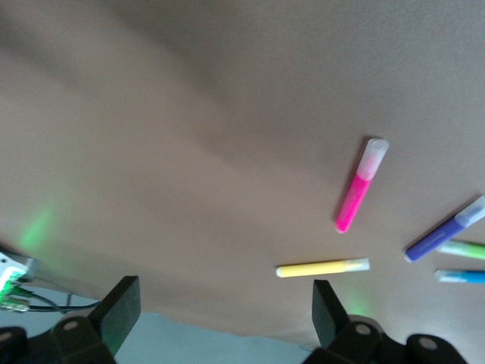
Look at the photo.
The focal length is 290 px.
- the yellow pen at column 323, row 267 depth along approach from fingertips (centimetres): 24
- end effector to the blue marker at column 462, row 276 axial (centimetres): 23
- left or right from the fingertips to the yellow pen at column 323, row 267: right
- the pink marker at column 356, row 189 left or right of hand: right
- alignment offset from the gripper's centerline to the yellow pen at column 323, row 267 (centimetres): 12 right, 8 down
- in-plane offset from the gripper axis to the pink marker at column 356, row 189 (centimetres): 11 right, 5 up
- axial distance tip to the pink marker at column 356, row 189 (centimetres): 10
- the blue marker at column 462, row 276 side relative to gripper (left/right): right
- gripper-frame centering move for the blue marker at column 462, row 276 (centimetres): 31 right, 8 down
